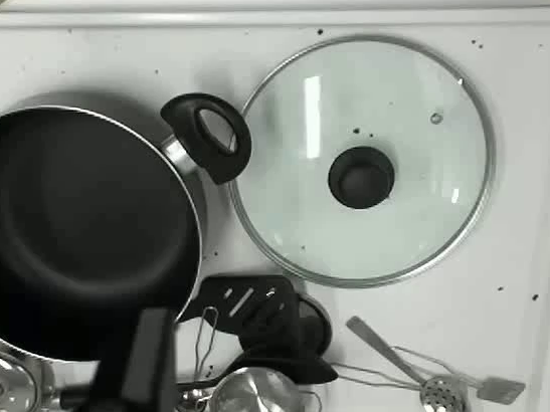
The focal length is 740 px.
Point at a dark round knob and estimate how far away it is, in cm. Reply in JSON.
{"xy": [361, 174], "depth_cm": 67.8}
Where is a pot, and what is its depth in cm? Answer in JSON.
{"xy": [66, 219], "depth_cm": 76.4}
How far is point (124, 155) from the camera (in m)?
0.729
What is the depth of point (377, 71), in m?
0.667
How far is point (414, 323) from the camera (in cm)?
78.0
